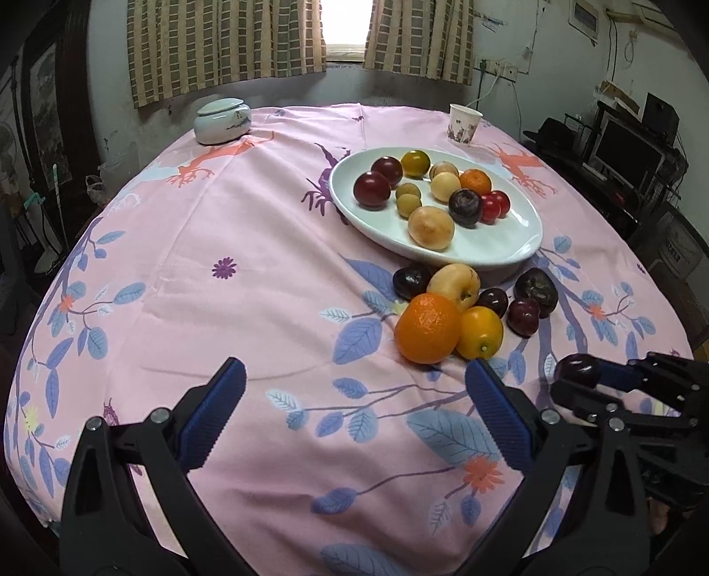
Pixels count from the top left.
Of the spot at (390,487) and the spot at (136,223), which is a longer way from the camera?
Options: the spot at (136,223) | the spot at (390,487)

the spot at (136,223)

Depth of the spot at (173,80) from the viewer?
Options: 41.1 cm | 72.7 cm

72.7 cm

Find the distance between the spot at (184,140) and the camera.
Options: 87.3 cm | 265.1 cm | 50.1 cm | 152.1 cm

50.1 cm

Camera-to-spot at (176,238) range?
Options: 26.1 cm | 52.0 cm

26.1 cm

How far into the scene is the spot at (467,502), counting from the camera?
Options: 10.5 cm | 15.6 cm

10.5 cm

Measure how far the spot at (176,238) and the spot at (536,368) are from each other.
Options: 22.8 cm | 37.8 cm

37.8 cm

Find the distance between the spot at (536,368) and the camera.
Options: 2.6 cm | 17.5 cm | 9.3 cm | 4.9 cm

17.5 cm

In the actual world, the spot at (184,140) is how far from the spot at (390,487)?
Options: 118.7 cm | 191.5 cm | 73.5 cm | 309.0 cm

73.5 cm

